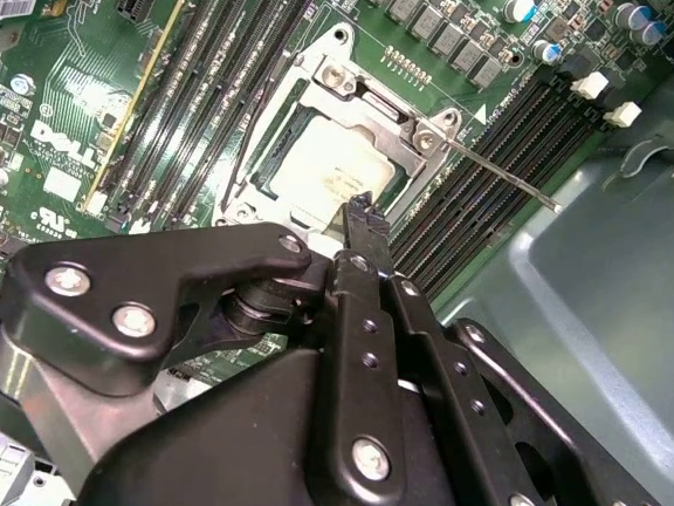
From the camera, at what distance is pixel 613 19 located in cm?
17.9

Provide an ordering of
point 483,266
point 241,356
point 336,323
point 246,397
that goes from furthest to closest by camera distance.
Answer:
point 241,356, point 483,266, point 336,323, point 246,397

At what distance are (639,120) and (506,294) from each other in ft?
0.298

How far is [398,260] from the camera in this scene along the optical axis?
0.735 feet

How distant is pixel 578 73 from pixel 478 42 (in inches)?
1.49

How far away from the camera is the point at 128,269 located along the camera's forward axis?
0.259ft

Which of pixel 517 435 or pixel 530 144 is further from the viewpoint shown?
pixel 530 144

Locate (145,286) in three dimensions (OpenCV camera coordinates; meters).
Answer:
(-0.033, 0.006, 0.078)

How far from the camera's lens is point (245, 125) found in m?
0.188

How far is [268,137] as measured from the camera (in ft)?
0.622

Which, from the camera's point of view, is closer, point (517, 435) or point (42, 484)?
point (517, 435)

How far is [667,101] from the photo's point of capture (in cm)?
18.8

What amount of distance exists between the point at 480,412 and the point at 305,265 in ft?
0.172

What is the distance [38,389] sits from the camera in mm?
66

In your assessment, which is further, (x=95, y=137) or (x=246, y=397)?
(x=95, y=137)

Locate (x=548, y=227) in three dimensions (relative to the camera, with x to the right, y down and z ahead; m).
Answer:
(0.097, -0.012, 0.216)

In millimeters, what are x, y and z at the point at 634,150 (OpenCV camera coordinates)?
(119, -41, 187)

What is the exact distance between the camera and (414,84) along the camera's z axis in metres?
0.185

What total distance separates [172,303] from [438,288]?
17.5cm

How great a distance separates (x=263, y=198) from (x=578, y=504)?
6.01 inches

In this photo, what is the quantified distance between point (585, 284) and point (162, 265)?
164 mm

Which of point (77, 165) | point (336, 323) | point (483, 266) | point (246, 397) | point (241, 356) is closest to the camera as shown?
point (246, 397)

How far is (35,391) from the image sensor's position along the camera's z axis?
0.067m
